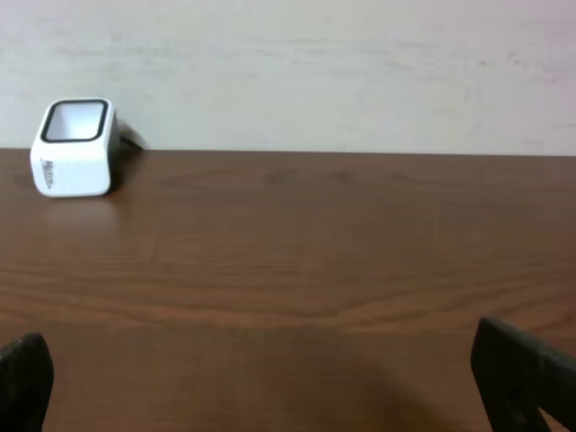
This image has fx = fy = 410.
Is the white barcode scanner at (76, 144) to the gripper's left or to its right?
Left

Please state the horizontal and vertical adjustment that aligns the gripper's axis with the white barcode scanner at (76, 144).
203 mm to the left, then 50 mm down

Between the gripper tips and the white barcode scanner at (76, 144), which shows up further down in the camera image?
The gripper tips

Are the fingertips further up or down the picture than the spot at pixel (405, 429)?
Up

